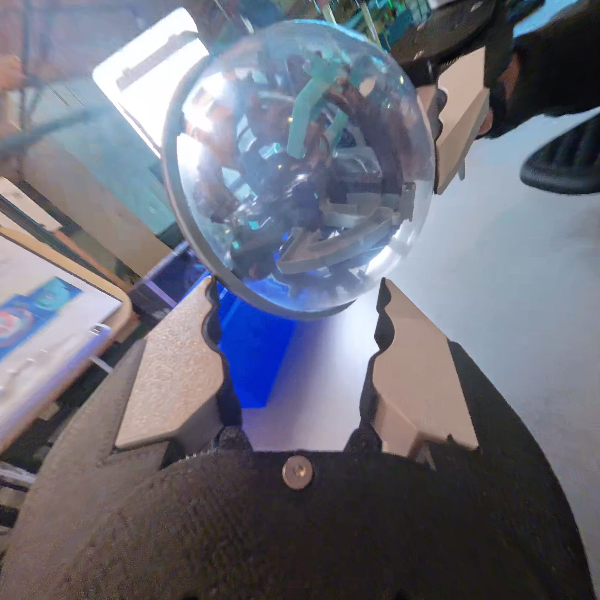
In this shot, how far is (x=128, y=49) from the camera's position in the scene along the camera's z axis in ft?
1.429

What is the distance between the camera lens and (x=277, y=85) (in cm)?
10.1

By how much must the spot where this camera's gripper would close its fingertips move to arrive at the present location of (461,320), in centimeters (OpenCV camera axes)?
(14.1, 3.3, 6.7)

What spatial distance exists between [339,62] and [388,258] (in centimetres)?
8.8

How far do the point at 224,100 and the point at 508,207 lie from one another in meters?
0.324

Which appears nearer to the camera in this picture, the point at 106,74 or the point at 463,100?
the point at 463,100

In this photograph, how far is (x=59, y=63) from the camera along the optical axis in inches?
134.04

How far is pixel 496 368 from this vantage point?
17.8cm

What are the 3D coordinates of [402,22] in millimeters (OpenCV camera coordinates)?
(1904, -5129, 4655)

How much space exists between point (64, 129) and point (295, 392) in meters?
5.721

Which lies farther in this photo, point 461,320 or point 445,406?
point 461,320

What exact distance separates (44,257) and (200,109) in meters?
0.437

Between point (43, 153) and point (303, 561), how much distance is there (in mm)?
6199

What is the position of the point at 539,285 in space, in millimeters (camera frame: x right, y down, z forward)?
(192, -12, 202)

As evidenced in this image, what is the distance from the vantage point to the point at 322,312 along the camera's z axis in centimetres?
14.0

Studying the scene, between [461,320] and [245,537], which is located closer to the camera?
[245,537]

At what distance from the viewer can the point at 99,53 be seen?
3762mm

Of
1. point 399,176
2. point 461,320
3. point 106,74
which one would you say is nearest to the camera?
point 399,176

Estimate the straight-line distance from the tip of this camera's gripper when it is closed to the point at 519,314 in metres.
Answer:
0.177

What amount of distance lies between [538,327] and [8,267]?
0.598 m

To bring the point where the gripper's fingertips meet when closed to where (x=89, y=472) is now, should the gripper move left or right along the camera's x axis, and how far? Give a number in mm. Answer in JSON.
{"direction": "left", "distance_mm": 45}

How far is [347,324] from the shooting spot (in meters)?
0.304

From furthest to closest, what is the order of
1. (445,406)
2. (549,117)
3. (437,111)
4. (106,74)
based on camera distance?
1. (106,74)
2. (549,117)
3. (437,111)
4. (445,406)

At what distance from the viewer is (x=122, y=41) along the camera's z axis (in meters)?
3.979

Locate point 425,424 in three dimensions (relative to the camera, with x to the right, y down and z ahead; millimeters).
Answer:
(31, 31, 63)

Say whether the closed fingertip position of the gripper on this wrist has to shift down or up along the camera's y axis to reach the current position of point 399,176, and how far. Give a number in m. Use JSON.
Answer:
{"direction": "up", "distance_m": 0.044}

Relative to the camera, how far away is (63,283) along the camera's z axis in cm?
36.9
